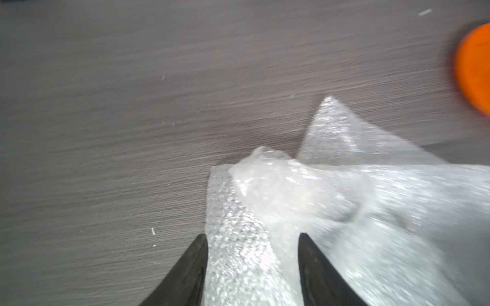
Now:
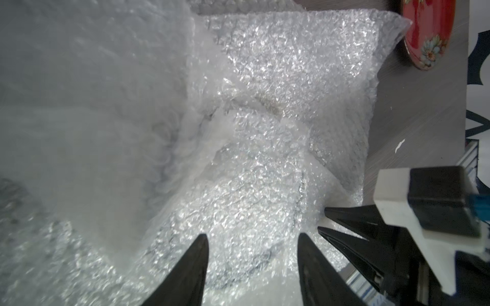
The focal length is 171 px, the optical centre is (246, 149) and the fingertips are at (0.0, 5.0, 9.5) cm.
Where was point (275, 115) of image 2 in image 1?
[406, 228]
